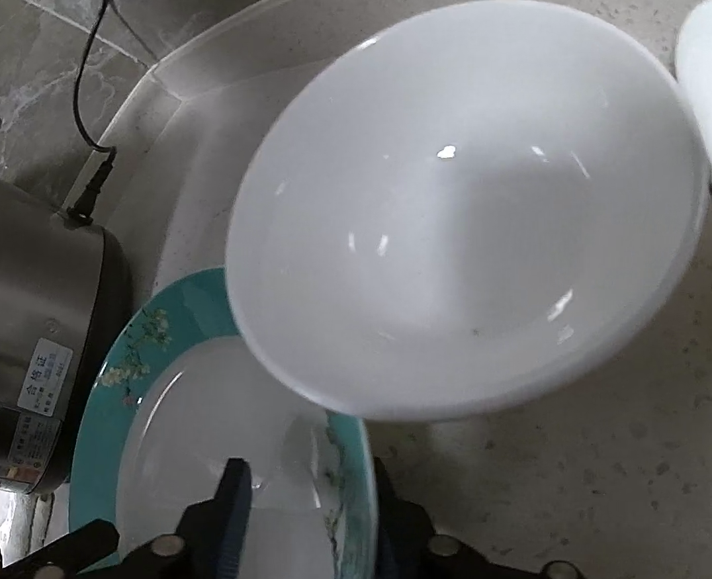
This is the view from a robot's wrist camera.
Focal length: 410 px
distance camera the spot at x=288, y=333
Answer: 9.0 cm
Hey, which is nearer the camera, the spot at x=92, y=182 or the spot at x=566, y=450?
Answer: the spot at x=566, y=450
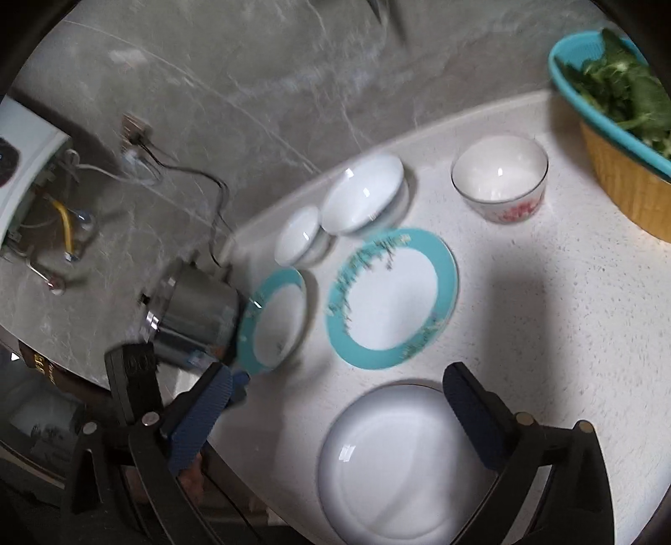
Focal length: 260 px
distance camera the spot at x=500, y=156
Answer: 22.8 cm
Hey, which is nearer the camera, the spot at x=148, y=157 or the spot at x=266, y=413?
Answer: the spot at x=266, y=413
